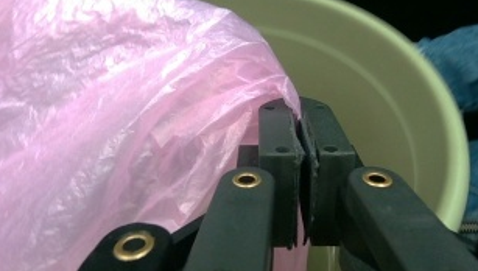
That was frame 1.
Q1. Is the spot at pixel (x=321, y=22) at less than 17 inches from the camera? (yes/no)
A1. yes

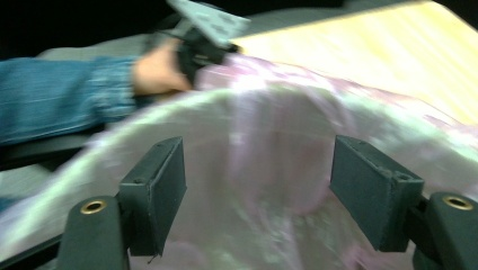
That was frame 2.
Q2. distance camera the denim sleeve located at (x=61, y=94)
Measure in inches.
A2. about 12.9 inches

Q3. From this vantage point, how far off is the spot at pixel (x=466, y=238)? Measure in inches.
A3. about 2.1 inches

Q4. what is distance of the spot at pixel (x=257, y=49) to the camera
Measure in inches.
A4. about 18.2 inches

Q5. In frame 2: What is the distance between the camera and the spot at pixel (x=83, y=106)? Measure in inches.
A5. about 13.3 inches

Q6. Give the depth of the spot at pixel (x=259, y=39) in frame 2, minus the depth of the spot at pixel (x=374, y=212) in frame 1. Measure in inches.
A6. 16.4 inches

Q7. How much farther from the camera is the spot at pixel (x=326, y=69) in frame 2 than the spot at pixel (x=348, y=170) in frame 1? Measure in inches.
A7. 13.3 inches

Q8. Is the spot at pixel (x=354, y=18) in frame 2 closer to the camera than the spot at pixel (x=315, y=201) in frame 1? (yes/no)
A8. no

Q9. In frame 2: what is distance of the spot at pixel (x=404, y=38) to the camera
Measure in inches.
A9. about 17.8 inches

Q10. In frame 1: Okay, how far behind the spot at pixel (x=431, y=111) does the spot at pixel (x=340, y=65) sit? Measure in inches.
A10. about 2.5 inches

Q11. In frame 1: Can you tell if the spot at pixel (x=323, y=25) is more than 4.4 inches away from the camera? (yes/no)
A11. yes

